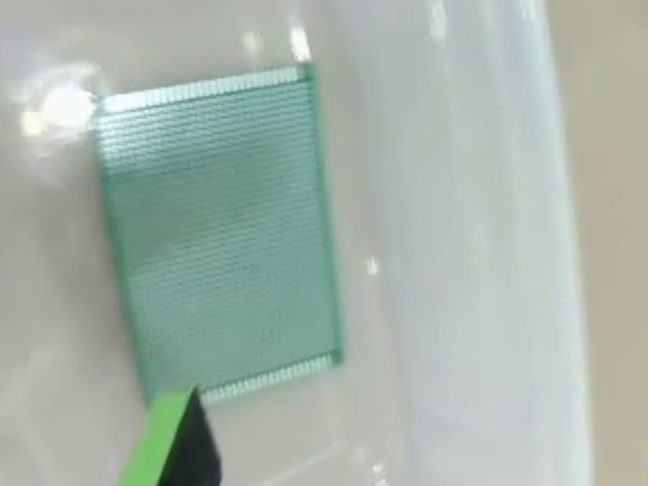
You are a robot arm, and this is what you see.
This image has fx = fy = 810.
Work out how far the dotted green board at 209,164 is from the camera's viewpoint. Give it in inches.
11.3
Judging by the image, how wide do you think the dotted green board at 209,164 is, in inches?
3.2
